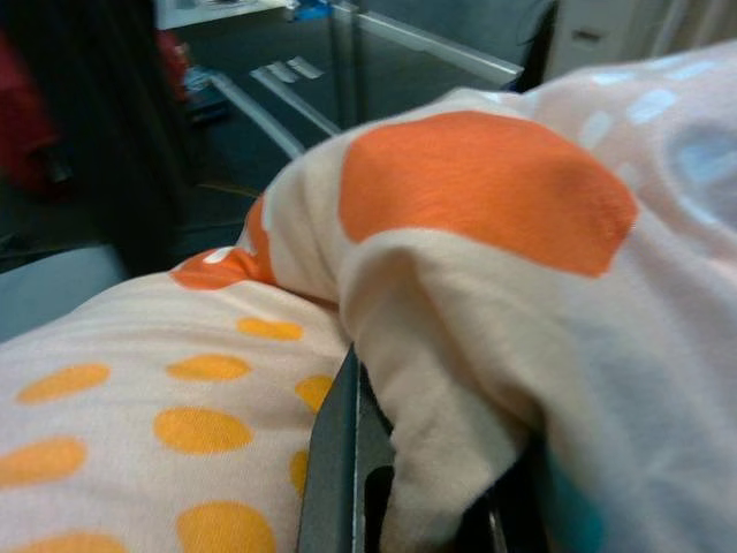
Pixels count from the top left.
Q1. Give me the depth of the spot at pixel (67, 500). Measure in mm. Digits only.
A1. 65

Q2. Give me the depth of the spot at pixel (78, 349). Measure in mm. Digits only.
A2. 97

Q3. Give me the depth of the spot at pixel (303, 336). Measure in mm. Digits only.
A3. 117

